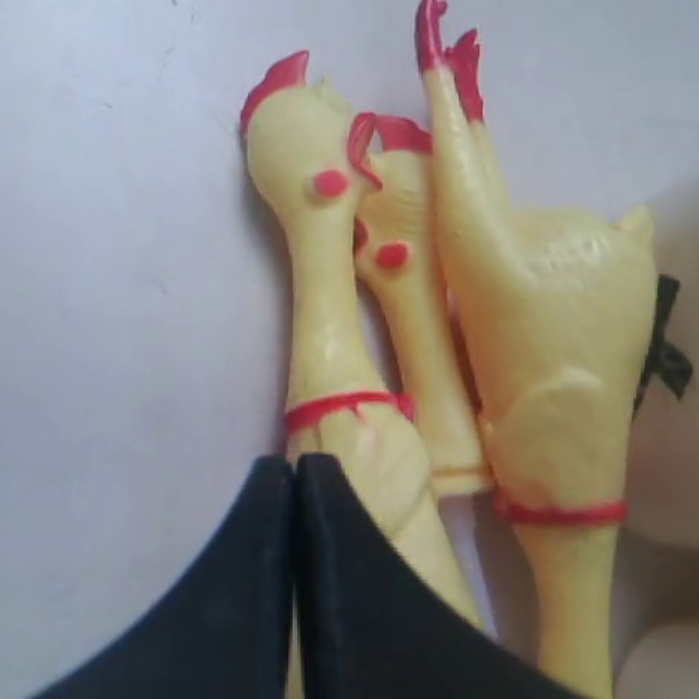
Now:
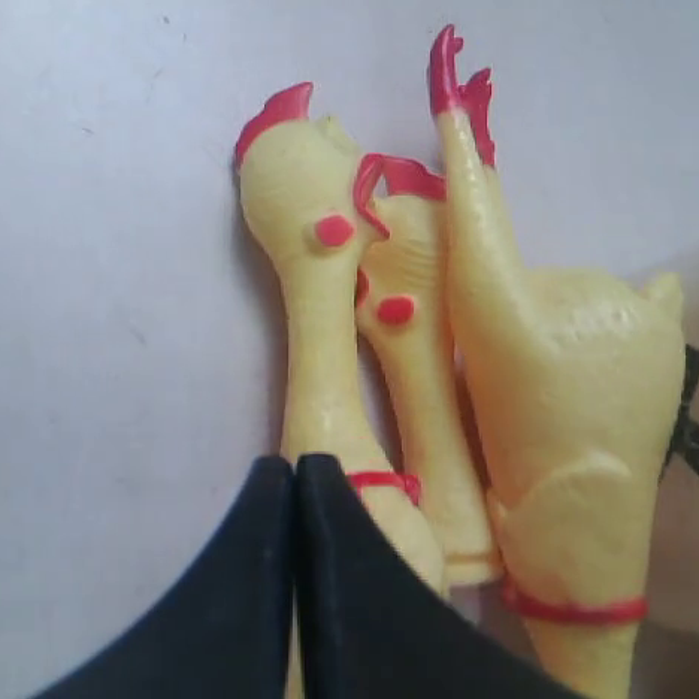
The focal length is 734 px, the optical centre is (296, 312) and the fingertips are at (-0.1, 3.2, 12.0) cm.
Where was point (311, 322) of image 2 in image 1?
[313, 266]
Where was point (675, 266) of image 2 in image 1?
[652, 203]
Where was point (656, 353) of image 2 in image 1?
[625, 278]
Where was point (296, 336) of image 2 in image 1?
[299, 279]
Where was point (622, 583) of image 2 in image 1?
[599, 487]
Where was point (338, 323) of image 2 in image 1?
[337, 265]
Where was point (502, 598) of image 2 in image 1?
[494, 508]
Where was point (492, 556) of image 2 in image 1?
[482, 469]
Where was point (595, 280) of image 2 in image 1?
[570, 215]
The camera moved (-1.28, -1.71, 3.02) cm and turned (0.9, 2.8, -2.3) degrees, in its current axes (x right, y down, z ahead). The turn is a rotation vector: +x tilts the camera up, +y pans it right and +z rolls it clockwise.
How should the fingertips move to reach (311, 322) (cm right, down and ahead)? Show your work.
Same point in image 1: (313, 266)
Lens distortion: small
Without the rotation = (313, 266) rotated by (-0.9, -2.8, 2.3) degrees = (279, 278)
Shift in y = 278 - 322 = -44 px
Pixels from centre = 278 - 312 = -34 px
Depth = (focal length * move down - pixels from centre * move ahead) / shift = (734 * (-1.71) - (-34) * 3.02) / (-44) = (-1255.14 - (-102.68)) / (-44) = -1152.46 / (-44) = 26.2 cm
Right of the camera = (x - centre x) * depth / focal length = (311 - 296) * 26.2 / 734 = 0.5 cm
Down from the camera = (y - centre y) * depth / focal length = (322 - 312) * 26.2 / 734 = 0.4 cm
From the fingertips = (right, down, depth) - fingertips = (0.5, 0.4, 26.2) - (-0.1, 3.2, 12.0) = (0.6, -2.8, 14.2) cm
Would closing now pinch that exact spot? no
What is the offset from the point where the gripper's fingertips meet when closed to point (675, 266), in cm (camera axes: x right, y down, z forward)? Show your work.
Same point in image 1: (652, 203)
Lens distortion: small
Without the rotation = (652, 203) rotated by (-0.9, -2.8, 2.3) degrees = (612, 230)
Shift in x = 612 - 675 = -63 px
Pixels from centre = 612 - 296 = 316 px
Depth = (focal length * move right - pixels from centre * move ahead) / shift = (734 * (-1.28) - 316 * 3.02) / (-63) = (-939.52 - 954.32) / (-63) = -1893.84 / (-63) = 30.1 cm
Right of the camera ~ 15.4 cm
Down from the camera ~ -1.9 cm
From the fingertips = (right, down, depth) - fingertips = (15.4, -1.9, 30.1) - (-0.1, 3.2, 12.0) = (15.5, -5.1, 18.1) cm
Would closing now pinch that exact spot? no
